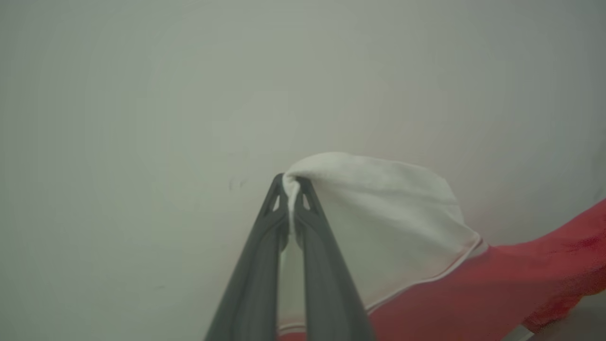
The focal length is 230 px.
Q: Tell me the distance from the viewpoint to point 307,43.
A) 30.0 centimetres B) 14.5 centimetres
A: A
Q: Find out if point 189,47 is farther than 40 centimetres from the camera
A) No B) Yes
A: A
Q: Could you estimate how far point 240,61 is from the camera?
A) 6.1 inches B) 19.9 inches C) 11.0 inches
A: C
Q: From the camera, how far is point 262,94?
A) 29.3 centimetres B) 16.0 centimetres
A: A
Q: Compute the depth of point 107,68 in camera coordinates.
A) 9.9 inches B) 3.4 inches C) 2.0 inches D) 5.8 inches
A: A
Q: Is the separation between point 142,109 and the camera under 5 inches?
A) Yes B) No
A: B
